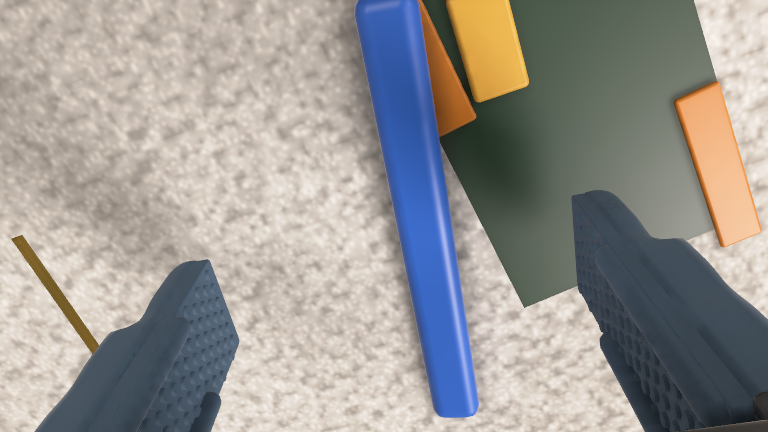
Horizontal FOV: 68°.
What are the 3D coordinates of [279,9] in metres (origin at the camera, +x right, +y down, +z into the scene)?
(-0.027, -0.053, 0.144)

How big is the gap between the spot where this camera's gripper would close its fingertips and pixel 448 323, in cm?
3.2

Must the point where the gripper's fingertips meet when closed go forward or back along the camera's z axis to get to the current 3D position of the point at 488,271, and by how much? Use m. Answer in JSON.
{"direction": "forward", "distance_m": 0.022}

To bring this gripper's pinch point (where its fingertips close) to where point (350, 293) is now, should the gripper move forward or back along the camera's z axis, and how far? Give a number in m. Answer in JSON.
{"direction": "forward", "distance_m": 0.026}

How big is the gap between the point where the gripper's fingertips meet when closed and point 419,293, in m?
0.02

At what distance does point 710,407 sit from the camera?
77 mm

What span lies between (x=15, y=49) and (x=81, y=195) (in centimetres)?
4.2

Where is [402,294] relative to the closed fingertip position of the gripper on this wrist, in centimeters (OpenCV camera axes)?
(0.3, 1.0, 2.6)

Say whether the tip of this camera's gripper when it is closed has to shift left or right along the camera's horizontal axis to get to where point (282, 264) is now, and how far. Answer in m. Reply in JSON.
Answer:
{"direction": "left", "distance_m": 0.034}

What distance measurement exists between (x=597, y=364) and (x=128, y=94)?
167mm

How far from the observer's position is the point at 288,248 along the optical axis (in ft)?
0.57

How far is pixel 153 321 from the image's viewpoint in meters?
0.12

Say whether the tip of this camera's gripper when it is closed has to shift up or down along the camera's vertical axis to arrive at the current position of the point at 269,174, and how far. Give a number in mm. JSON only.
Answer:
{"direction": "up", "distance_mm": 27}

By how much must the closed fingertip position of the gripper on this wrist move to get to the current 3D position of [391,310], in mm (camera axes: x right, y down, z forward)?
(0, 15, 29)

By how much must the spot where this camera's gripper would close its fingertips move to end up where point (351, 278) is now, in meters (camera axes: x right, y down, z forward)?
(-0.013, 0.004, 0.024)

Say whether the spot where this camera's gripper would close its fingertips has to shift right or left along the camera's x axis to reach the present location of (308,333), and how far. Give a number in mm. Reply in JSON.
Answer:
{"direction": "left", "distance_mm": 28}

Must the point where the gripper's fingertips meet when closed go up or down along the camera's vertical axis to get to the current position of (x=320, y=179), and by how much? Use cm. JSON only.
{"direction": "up", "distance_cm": 2.6}

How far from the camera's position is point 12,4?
0.14 meters

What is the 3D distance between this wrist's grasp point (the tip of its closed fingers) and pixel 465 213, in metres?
0.03

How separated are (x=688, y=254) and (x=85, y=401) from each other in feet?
0.38
